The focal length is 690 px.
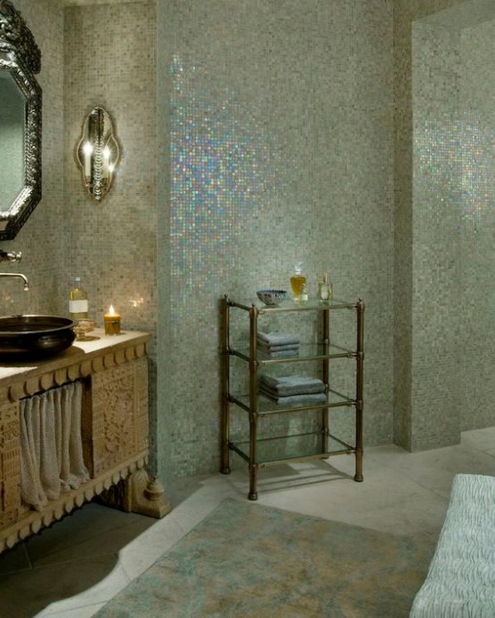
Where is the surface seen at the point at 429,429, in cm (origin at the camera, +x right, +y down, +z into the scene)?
(115, 76, 446)

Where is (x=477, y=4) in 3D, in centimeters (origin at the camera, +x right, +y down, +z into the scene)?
(128, -171, 392)

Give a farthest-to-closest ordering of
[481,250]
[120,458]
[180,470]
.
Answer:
[481,250] > [180,470] > [120,458]

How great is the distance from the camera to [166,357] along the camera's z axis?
3730 millimetres

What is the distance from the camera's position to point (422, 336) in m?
4.36

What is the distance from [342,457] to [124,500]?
4.84 ft

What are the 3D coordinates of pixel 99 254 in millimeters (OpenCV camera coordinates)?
(-788, -289, 3647)

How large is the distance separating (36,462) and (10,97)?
170cm

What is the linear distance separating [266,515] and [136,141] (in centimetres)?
199

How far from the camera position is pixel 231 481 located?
3902 mm

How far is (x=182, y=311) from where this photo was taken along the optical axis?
3.83 meters

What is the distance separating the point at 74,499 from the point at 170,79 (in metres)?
2.21

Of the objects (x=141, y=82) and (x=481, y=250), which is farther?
(x=481, y=250)

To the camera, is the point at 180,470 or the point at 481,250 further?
the point at 481,250

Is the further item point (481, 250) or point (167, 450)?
point (481, 250)

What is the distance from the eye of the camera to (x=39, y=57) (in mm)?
3356

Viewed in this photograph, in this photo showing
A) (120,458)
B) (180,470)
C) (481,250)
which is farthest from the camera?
(481,250)

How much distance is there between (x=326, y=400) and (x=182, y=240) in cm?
121

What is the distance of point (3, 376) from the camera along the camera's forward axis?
2533 millimetres

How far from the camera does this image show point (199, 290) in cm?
388

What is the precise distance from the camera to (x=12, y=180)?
3253mm

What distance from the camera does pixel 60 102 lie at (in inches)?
142

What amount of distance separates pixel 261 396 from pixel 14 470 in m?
1.66
